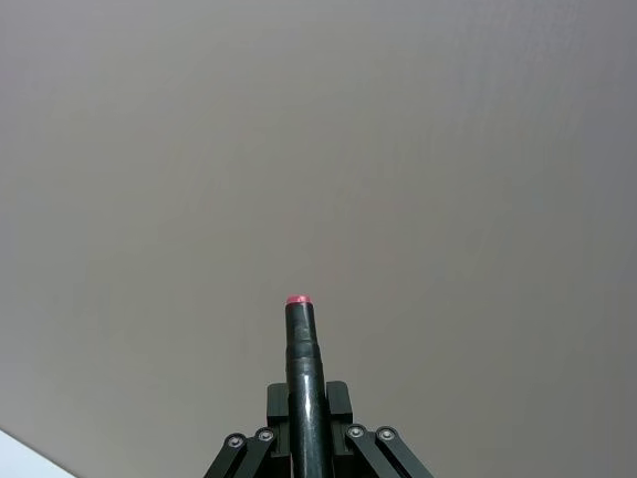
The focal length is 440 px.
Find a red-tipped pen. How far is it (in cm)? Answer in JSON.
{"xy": [306, 372], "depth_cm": 15.9}
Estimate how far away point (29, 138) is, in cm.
39.5
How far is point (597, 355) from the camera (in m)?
0.224
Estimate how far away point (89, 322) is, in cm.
38.9
